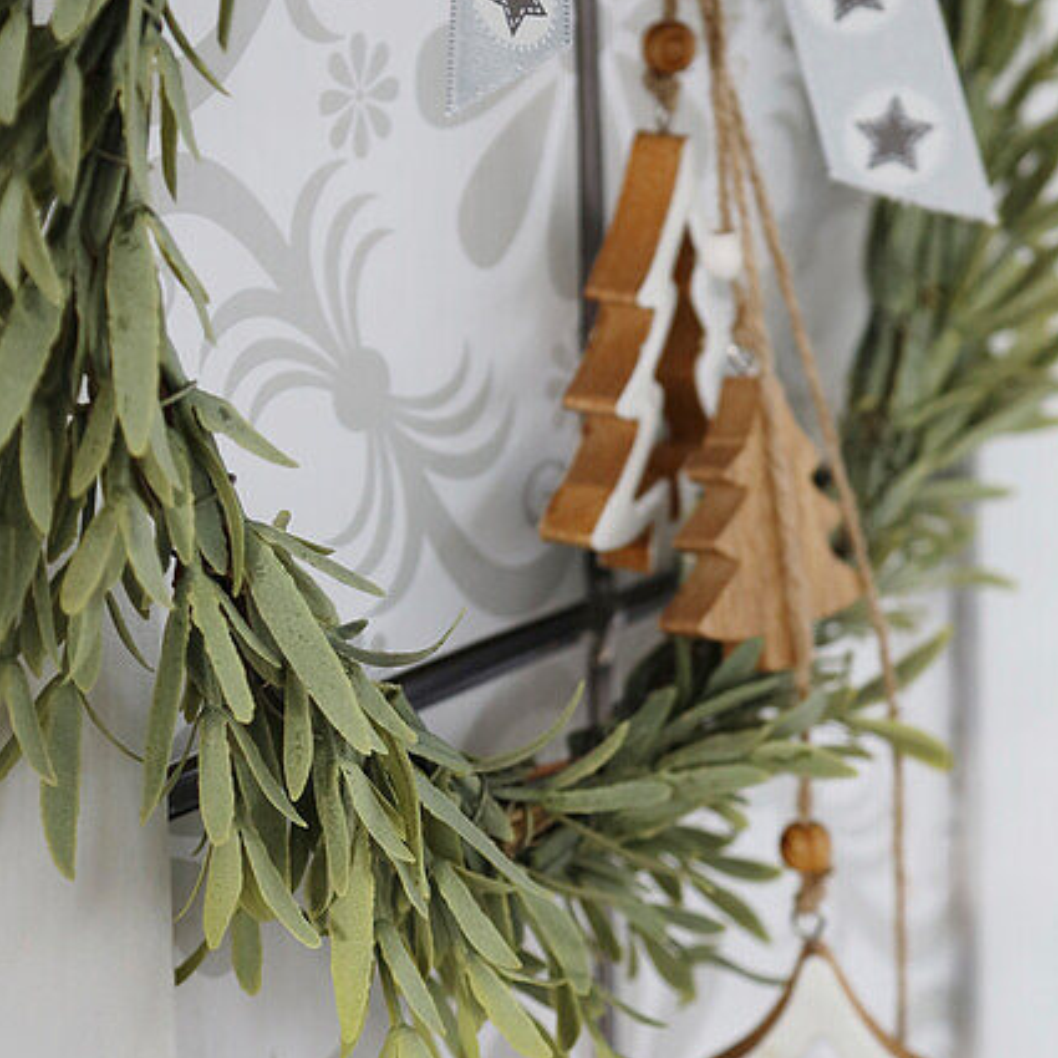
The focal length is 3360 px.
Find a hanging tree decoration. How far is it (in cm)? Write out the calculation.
Position in the image: (646, 357)
Endpoints: (613, 566), (658, 28)
Apparent size = √((658 − 613)² + (566 − 28)²) = 540 px
True size ≈ 8.9 cm
Depth = focal length × true size / apparent size = 3360 × 8.9 / 540 = 55.4 cm
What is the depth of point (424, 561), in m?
0.548
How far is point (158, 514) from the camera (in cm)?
46.2
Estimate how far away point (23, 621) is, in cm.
45.9
